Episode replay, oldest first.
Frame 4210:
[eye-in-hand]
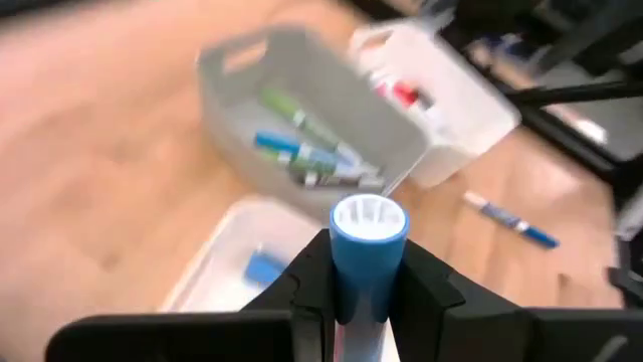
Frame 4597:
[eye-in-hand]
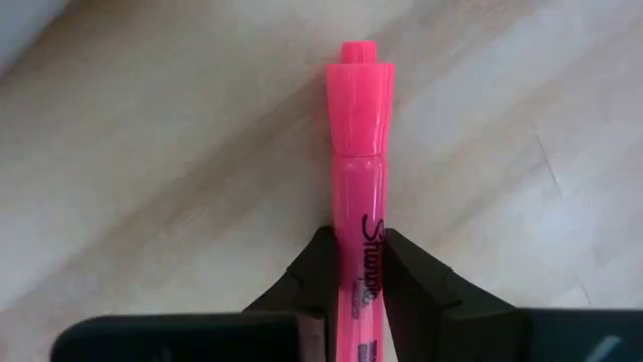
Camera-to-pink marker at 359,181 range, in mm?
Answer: 87 millimetres.
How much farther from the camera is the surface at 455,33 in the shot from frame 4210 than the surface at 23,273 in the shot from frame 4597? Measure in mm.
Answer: 433 millimetres.
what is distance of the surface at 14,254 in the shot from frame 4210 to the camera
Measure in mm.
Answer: 218 millimetres.
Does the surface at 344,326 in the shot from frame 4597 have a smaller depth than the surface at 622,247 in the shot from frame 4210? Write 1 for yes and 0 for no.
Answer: 1
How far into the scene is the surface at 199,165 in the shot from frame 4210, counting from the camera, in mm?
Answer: 299 millimetres.
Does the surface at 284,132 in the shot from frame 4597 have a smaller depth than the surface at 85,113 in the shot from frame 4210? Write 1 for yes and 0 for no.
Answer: 1
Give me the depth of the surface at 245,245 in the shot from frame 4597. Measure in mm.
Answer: 104 millimetres.
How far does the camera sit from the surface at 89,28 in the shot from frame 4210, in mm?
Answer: 334 millimetres.
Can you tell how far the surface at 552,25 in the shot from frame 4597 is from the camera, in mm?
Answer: 96 millimetres.
